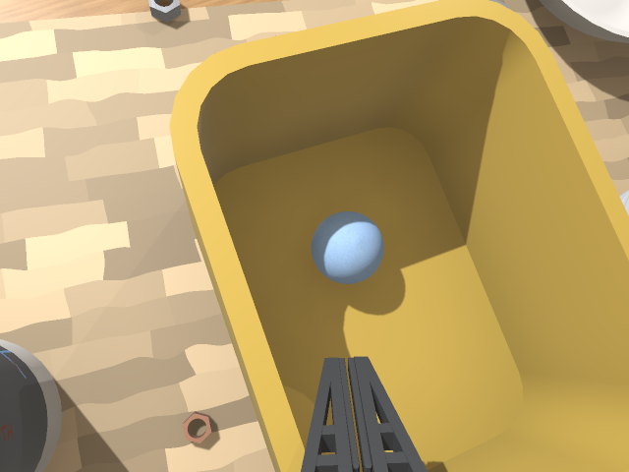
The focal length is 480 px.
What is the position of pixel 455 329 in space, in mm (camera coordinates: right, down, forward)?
(61, 41, 207)

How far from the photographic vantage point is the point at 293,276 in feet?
0.650

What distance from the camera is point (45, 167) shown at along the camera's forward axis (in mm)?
192

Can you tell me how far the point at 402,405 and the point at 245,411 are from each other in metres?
0.064

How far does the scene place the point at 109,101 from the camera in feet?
0.664

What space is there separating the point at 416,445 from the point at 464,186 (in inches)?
4.28

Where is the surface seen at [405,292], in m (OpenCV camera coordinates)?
(0.039, 0.024, 0.206)

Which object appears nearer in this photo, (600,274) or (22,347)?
(600,274)

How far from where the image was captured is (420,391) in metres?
0.198

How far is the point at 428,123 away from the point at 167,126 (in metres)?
0.113

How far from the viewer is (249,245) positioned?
0.648ft

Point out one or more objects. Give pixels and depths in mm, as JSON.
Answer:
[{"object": "bin", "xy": [456, 215], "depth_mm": 216}, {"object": "ball", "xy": [347, 247], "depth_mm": 176}, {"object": "nut", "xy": [203, 435], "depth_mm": 177}]

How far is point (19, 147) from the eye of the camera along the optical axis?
192 mm

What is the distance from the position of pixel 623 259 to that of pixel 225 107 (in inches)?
4.93

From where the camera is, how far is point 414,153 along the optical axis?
0.221 meters

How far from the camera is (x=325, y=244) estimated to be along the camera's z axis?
17.9cm

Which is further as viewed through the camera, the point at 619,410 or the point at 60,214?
the point at 60,214

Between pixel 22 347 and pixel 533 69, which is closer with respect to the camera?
pixel 533 69
